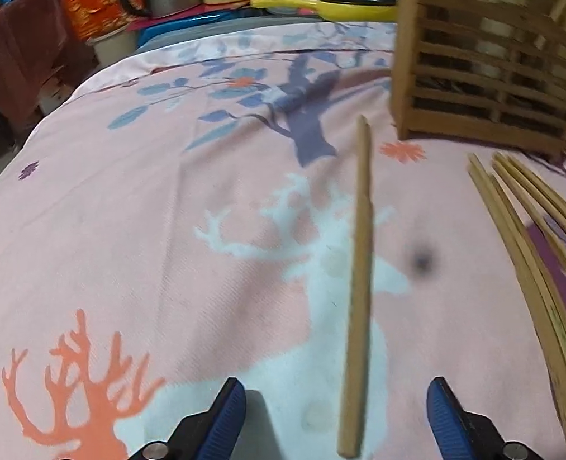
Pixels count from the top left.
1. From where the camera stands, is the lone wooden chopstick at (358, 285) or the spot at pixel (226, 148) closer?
The lone wooden chopstick at (358, 285).
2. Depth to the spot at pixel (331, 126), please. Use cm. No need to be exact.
About 24 centimeters.
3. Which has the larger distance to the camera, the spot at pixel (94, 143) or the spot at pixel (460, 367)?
The spot at pixel (94, 143).
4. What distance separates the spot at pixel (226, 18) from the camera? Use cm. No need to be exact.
About 67 centimeters.
